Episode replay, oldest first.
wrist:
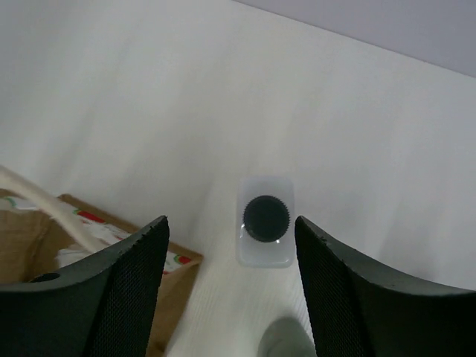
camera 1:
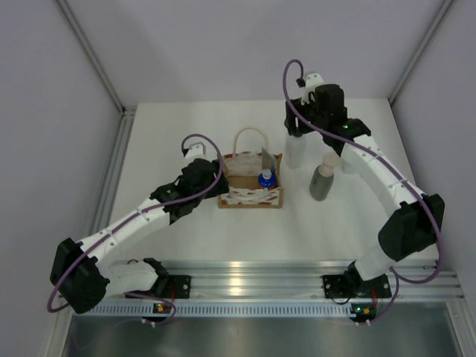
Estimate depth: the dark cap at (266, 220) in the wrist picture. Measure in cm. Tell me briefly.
About 21.3 cm from the camera.
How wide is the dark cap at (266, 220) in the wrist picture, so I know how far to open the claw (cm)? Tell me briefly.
Maybe 3.4 cm.
